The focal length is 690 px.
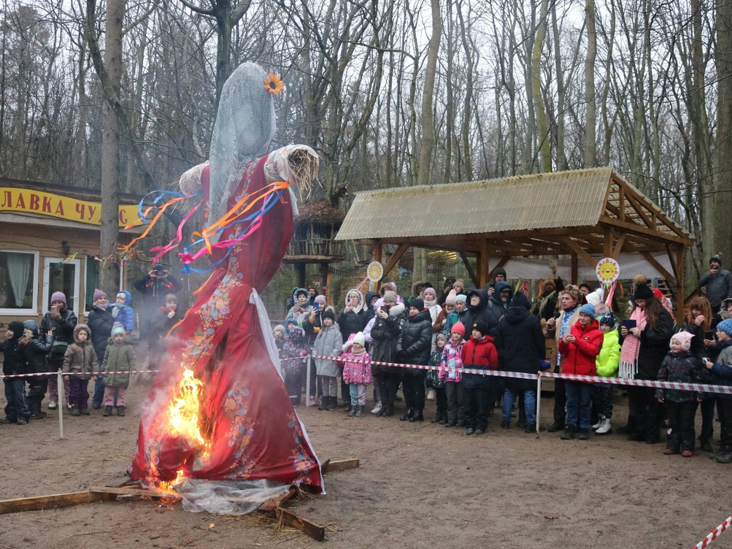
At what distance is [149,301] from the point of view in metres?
11.0

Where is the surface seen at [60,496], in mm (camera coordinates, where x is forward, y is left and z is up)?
(4787, 2089, -1518)

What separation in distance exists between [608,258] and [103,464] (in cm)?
770

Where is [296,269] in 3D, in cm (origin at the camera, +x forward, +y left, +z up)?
(1941, 193, 13)

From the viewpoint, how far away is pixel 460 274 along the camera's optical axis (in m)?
29.3

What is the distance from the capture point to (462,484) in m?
5.84

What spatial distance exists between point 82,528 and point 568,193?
913cm

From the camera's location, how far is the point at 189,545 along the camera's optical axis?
4.07 meters

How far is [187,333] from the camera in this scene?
15.8ft

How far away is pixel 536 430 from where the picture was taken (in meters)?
8.41

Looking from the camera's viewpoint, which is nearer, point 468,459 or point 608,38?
point 468,459

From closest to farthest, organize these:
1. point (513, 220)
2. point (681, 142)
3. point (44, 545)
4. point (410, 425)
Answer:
point (44, 545) → point (410, 425) → point (513, 220) → point (681, 142)

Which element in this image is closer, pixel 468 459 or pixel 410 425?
pixel 468 459

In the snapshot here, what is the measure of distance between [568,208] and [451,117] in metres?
16.6

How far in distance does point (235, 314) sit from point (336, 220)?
1207cm

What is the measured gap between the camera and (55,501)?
4.78 m

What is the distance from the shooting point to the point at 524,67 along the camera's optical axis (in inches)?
1041

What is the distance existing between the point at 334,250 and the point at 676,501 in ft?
39.9

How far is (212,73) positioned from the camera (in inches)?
466

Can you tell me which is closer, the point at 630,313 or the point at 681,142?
the point at 630,313

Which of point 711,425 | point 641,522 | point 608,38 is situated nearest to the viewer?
point 641,522

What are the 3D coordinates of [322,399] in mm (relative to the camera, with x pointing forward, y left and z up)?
(10258, 644, -1845)

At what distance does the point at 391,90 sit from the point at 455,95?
164 inches
